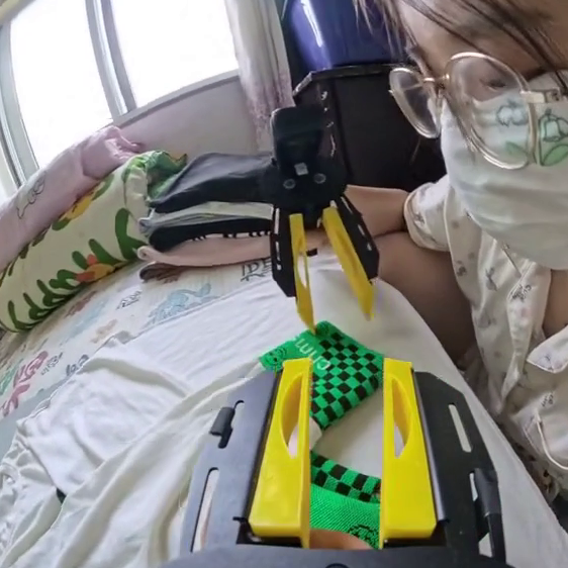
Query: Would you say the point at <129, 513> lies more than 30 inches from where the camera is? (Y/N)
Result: N
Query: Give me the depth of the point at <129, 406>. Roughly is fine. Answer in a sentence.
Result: Seen from the camera, the point at <129, 406> lies at a depth of 22 inches.
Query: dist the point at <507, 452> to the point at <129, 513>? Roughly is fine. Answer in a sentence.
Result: A straight line from the point at <507, 452> to the point at <129, 513> would be 24 inches long.
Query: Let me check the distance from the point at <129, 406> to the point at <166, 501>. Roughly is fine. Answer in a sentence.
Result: The distance separating the point at <129, 406> and the point at <166, 501> is roughly 11 inches.
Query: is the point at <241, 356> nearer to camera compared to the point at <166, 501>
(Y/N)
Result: N
